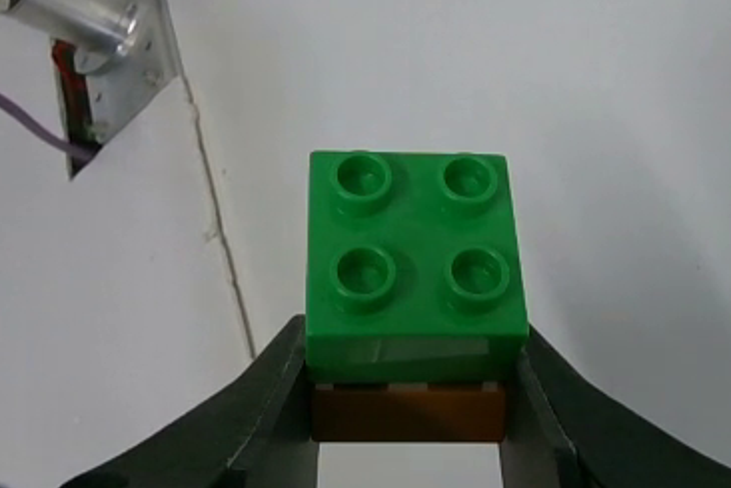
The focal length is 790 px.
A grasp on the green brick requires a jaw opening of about three centimetres.
